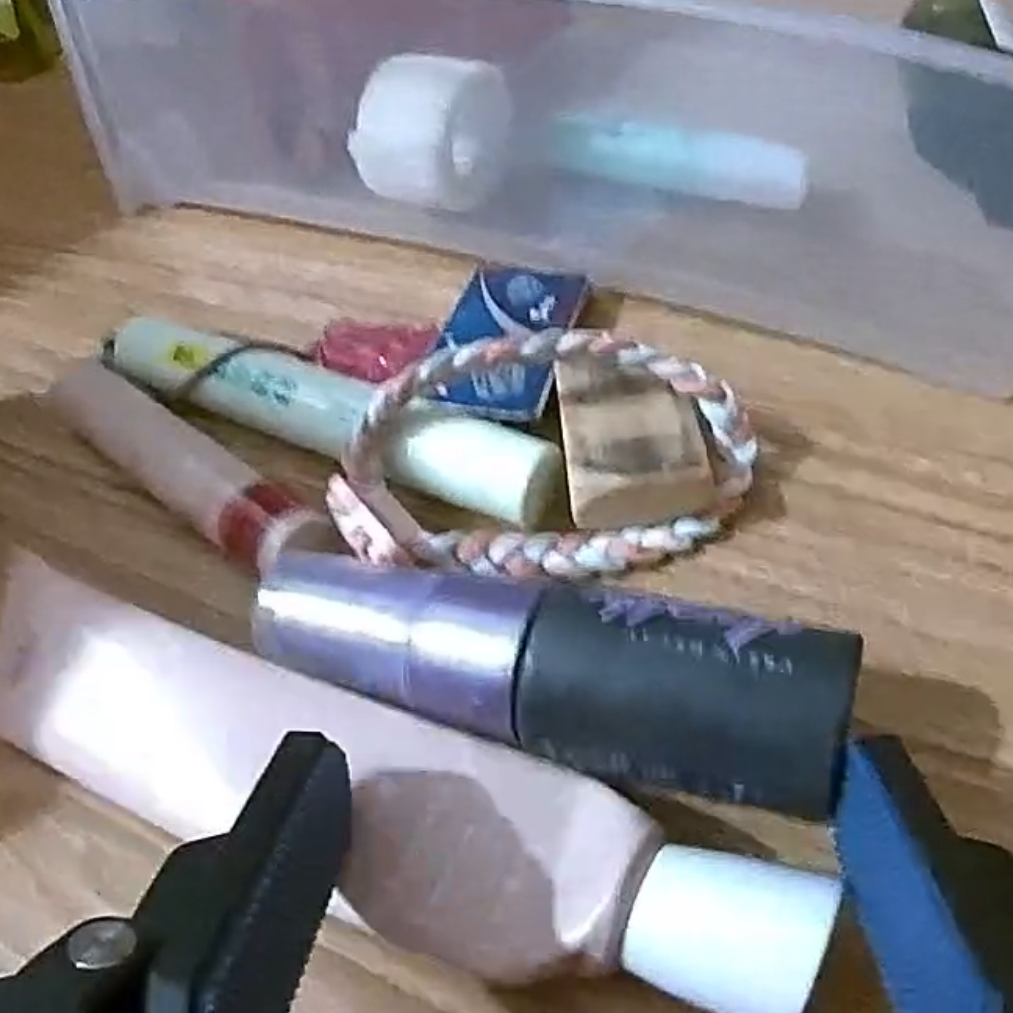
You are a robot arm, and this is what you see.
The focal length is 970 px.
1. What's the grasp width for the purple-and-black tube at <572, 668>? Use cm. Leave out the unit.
2.4
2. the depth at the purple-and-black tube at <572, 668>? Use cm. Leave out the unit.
12.2
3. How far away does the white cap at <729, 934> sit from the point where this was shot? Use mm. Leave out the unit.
102
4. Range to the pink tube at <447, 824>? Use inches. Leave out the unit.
4.5
